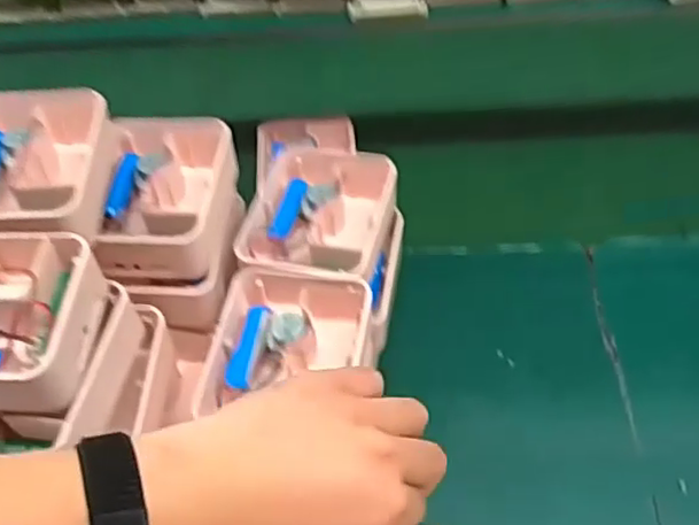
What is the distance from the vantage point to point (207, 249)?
1.661 ft

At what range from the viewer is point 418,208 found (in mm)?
901

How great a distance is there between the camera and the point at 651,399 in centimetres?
57.5

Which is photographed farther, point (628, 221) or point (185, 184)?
point (628, 221)

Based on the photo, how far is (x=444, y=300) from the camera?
67.6 centimetres

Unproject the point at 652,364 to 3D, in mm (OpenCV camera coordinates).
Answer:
(252, 86, 596)

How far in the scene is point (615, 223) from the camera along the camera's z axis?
842mm

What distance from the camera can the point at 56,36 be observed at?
3.408 feet

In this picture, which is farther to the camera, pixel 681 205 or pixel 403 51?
pixel 403 51

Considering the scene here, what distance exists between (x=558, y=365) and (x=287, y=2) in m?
0.630

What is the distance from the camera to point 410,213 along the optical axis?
90.3cm

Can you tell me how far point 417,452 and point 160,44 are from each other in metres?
0.834

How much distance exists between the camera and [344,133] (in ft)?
2.542

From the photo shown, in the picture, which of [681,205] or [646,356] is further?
[681,205]

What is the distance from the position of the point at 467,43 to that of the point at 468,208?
0.222 m

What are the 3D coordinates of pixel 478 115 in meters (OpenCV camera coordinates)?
(0.151, -0.170, 0.867)

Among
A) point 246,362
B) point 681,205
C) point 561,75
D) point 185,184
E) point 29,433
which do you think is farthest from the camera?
point 561,75

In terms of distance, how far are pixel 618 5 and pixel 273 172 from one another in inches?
24.06

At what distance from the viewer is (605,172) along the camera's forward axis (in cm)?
83.5

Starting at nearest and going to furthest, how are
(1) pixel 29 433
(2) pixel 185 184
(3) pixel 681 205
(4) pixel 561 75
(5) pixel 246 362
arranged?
(1) pixel 29 433
(5) pixel 246 362
(2) pixel 185 184
(3) pixel 681 205
(4) pixel 561 75

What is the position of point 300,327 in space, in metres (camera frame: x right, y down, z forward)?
(-0.033, 0.045, 0.479)

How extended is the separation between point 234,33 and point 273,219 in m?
0.524

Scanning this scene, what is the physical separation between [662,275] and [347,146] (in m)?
0.336
